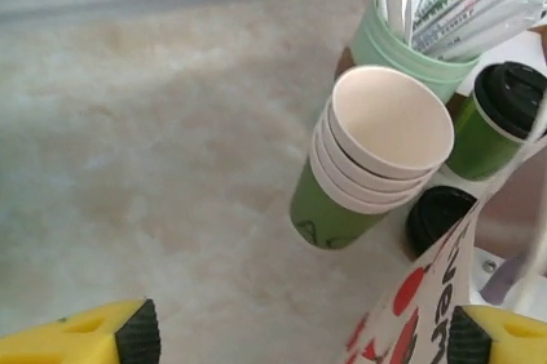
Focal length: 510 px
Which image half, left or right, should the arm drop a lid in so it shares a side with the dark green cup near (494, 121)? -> Right.
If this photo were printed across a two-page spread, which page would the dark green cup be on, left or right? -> Right.
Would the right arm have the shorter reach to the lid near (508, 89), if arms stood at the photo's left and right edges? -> Yes.
